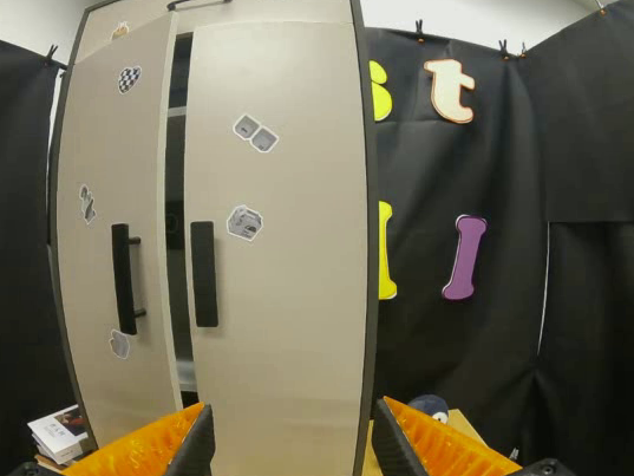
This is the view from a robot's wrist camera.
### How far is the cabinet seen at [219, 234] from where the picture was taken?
about 43.7 centimeters

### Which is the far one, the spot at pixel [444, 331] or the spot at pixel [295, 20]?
the spot at pixel [444, 331]

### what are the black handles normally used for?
pulling the doors open

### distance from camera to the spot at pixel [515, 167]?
about 103.9 centimeters

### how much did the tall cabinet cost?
i can't tell the cabinet's price from a photo.

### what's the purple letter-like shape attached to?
it's on the black curtain to the right of the cabinet.

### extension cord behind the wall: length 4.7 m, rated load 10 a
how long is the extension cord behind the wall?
the extension cord is 4.7 m long.

